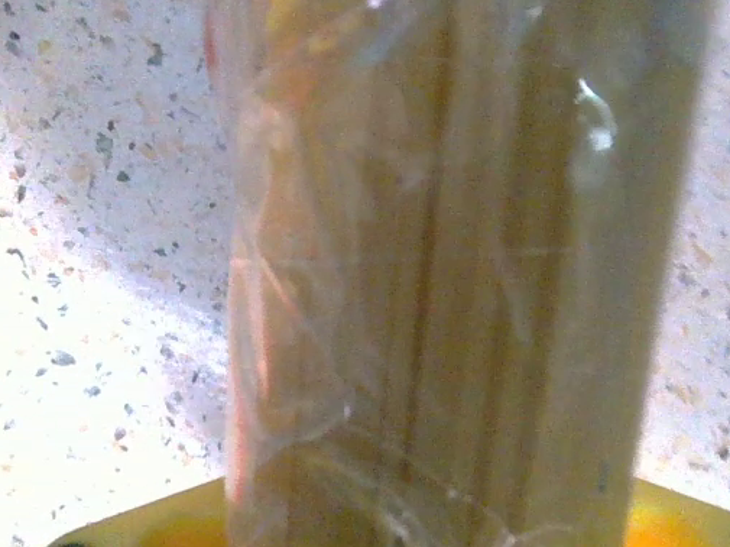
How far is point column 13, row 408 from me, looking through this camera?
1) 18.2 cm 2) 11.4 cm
2
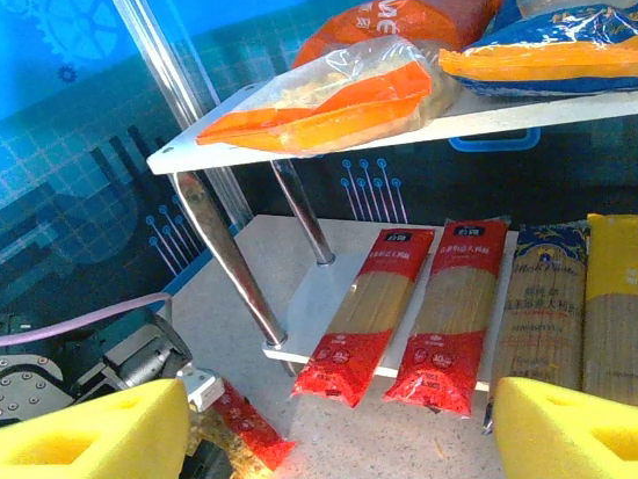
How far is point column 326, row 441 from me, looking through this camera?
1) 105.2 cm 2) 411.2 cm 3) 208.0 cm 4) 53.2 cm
4
